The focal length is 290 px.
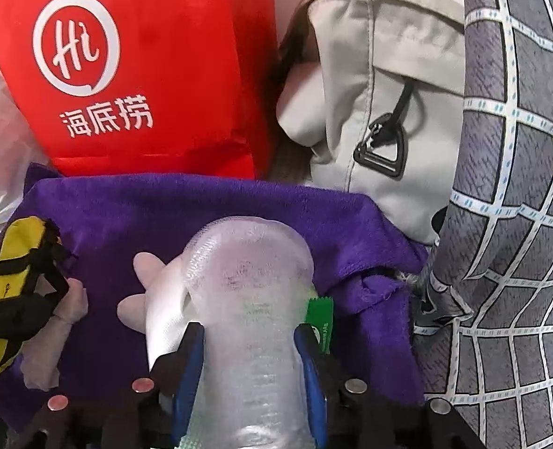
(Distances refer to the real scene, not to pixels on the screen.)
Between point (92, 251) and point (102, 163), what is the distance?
0.259 ft

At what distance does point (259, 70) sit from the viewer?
0.180 metres

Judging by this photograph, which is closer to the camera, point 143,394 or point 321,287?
point 143,394

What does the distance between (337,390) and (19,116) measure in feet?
1.261

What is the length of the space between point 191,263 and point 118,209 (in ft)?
0.450

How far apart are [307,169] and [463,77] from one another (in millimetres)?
156

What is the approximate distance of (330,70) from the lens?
15.8cm

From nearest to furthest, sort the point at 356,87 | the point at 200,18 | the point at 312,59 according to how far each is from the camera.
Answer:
the point at 200,18 → the point at 356,87 → the point at 312,59

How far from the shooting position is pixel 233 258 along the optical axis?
0.427 ft

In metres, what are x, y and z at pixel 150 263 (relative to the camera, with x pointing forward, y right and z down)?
(0.172, -0.081, 0.024)

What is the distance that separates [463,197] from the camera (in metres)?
0.108

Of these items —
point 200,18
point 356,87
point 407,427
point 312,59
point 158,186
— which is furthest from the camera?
point 158,186

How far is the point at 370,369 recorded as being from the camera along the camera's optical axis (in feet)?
0.408

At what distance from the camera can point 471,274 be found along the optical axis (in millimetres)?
119

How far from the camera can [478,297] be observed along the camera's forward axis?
0.436ft

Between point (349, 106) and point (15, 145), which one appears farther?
point (15, 145)

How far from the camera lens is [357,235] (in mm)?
172

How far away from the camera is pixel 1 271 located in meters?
0.111

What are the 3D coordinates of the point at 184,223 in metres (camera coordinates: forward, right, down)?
(0.217, -0.071, -0.002)

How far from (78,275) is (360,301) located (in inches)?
8.22

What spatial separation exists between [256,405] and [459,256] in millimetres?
109

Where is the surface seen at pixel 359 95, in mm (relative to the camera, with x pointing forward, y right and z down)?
(164, 53, -82)

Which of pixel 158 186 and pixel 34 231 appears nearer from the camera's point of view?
pixel 34 231
